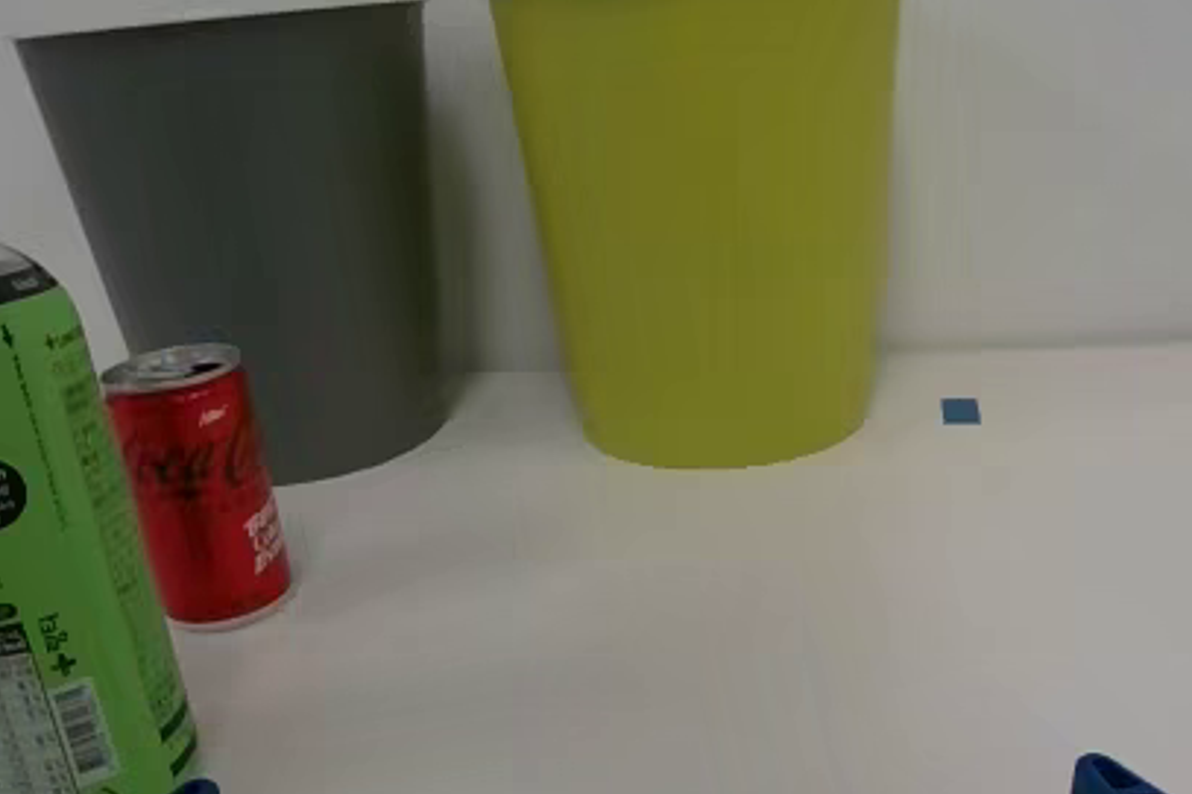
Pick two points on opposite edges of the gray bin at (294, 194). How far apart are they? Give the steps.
Physical size ~ 16.5 cm
Edges: (100, 265), (433, 234)
Apparent size = sqrt((433 - 100)**2 + (265 - 234)**2) = 334 px
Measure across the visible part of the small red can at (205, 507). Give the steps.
Physical size ~ 11.1 cm
Edges: (166, 351), (234, 621)
Apparent size = sqrt((234 - 166)**2 + (621 - 351)**2) = 278 px
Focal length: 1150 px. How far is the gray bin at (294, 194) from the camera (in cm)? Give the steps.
Distance from the camera = focal length * physical size / apparent size = 1150 * 16.5 / 334 = 56.8 cm
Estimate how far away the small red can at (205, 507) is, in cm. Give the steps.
Distance from the camera = focal length * physical size / apparent size = 1150 * 11.1 / 278 = 45.9 cm
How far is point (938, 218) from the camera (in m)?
0.68
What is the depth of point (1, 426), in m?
0.29
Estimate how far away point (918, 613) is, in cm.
43.1
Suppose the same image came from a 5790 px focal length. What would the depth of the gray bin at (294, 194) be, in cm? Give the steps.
Distance from the camera = focal length * physical size / apparent size = 5790 * 16.5 / 334 = 286.0 cm
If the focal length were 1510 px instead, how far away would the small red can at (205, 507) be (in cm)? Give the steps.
Distance from the camera = focal length * physical size / apparent size = 1510 * 11.1 / 278 = 60.3 cm
